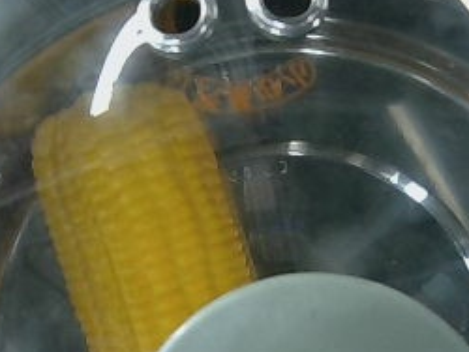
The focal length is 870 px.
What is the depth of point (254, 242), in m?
0.253
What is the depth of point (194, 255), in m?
0.226
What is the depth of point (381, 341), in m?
0.154
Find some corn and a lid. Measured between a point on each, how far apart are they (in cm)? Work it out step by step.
Corn: pixel (128, 180), depth ≈ 22.3 cm
Lid: pixel (229, 77), depth ≈ 22.3 cm
Gap across the image ≈ 3.7 cm
Depth gap = 22.3 - 22.3 = 0.0 cm
Distance = √(gap across the image² + depth gap²) = √(3.7² + 0.0²) = 3.7 cm
